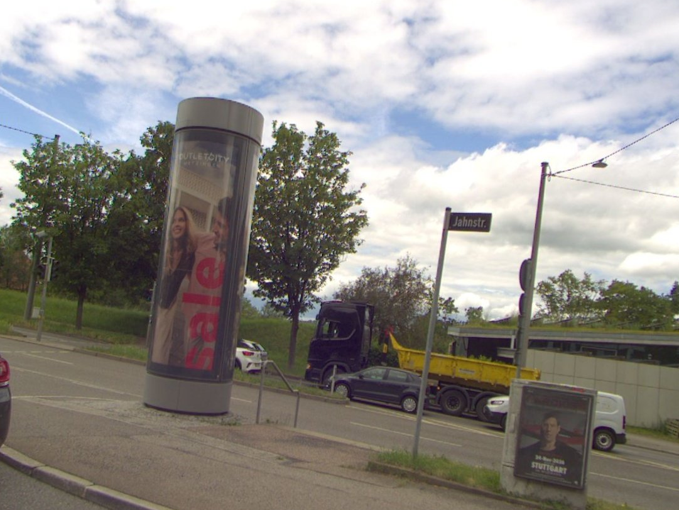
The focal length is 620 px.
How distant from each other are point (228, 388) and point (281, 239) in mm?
20048

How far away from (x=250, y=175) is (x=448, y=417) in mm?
15810

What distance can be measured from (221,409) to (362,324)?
16.2 m

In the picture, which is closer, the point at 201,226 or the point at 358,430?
the point at 201,226

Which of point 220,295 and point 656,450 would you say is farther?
point 656,450

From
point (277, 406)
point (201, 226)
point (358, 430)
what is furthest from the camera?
point (277, 406)

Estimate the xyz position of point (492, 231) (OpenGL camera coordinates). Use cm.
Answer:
(163, 23, -697)

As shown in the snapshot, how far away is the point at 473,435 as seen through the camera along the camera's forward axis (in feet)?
62.3

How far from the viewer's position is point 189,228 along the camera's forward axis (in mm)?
9602

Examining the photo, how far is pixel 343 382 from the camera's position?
22750mm

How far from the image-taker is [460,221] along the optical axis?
720 cm

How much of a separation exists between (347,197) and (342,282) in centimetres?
1062

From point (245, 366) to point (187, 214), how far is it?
1481cm

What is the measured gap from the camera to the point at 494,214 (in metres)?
6.97

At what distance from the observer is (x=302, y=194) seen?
30.5 metres

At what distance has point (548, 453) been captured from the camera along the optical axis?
6.18 metres

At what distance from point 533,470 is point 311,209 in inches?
980

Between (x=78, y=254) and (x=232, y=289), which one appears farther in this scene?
(x=78, y=254)

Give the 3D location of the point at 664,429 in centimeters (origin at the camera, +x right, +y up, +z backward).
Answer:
(1580, -825, -3151)

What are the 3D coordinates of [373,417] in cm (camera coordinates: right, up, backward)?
(102, -478, -1884)

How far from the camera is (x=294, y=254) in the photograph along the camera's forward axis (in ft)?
89.0

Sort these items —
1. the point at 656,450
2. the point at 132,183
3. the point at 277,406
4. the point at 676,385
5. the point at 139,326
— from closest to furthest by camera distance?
the point at 277,406 < the point at 656,450 < the point at 676,385 < the point at 132,183 < the point at 139,326

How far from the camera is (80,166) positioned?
1238 inches
